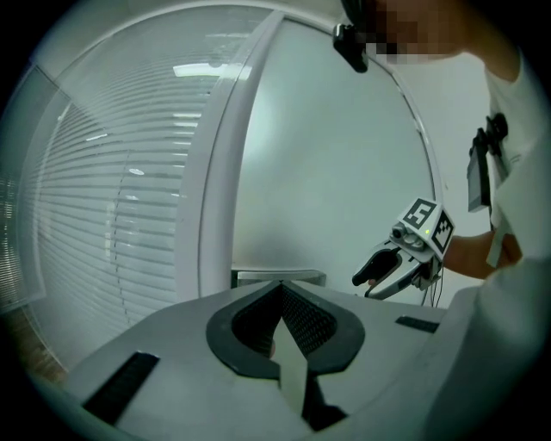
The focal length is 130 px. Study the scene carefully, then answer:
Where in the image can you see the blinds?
(112, 190)

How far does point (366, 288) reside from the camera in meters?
0.28

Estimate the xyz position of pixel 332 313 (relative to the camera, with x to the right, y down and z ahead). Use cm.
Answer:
(3.2, 5.5, 6.2)

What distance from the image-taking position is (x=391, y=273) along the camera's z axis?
0.16 m

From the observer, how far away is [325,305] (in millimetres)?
69

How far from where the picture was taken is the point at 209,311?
0.07 m

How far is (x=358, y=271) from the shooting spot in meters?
0.21

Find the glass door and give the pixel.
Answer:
(326, 173)

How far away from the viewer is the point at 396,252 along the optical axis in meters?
0.18

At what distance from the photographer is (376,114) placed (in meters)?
0.29

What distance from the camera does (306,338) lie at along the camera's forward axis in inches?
2.80
